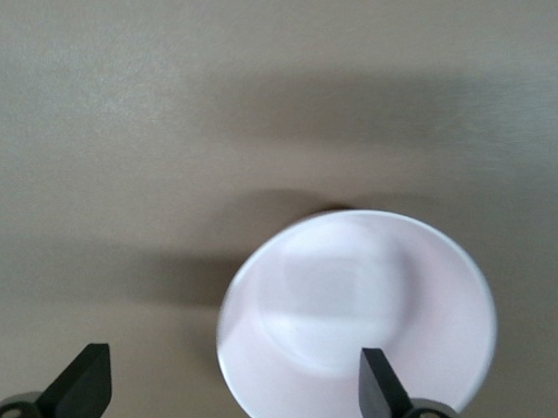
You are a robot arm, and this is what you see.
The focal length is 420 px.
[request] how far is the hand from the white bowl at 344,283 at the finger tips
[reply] 7.5 centimetres
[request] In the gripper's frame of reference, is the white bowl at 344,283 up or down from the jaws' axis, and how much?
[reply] 2.2 centimetres up
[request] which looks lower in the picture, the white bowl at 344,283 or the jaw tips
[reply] the jaw tips
